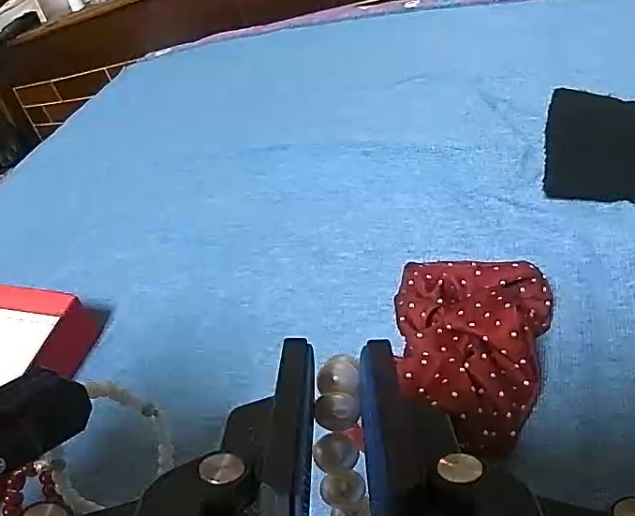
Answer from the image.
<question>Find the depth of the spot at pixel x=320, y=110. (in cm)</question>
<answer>45.0 centimetres</answer>
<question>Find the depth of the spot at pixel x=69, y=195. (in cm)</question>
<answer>48.4 centimetres</answer>
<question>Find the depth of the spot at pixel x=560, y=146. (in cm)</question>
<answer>28.5 centimetres</answer>
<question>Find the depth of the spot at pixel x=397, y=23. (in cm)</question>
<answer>55.4 centimetres</answer>
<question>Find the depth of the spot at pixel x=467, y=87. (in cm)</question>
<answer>40.7 centimetres</answer>
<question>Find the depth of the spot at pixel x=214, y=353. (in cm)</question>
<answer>28.2 centimetres</answer>
